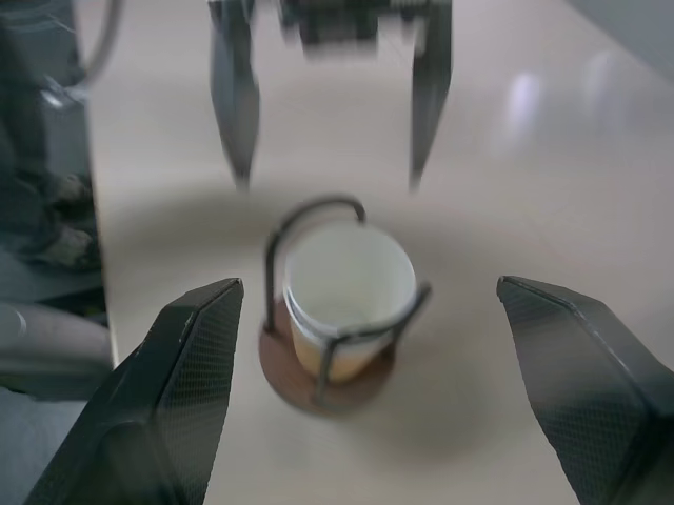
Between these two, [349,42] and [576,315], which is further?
[349,42]

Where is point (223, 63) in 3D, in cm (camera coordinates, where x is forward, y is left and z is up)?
(16.2, 4.2, 7.4)

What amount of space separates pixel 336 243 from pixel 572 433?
0.178m

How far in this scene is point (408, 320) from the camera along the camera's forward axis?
221 mm

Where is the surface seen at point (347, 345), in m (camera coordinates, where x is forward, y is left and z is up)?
(0.219, -0.008, -0.049)

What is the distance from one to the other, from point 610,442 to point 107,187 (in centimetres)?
40.9

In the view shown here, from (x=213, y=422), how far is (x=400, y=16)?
160 millimetres

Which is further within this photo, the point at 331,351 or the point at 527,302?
the point at 331,351

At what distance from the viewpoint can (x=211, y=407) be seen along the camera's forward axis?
0.077 meters

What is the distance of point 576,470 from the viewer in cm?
7.1

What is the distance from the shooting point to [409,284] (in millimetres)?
229

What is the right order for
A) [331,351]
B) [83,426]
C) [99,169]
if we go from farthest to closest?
[99,169]
[331,351]
[83,426]

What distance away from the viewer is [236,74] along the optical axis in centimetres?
16.1

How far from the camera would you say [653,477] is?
0.199 feet

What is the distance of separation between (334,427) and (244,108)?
21.2cm

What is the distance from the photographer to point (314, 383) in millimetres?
288

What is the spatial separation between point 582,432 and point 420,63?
0.142 m

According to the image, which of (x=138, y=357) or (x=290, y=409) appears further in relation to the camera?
(x=290, y=409)

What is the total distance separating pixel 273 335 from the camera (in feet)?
0.996

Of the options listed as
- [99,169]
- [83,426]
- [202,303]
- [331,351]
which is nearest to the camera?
[83,426]

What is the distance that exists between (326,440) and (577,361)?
0.767 ft

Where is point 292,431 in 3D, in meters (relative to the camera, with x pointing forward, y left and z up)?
(0.275, 0.026, -0.120)

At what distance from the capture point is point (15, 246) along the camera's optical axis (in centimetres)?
92.3
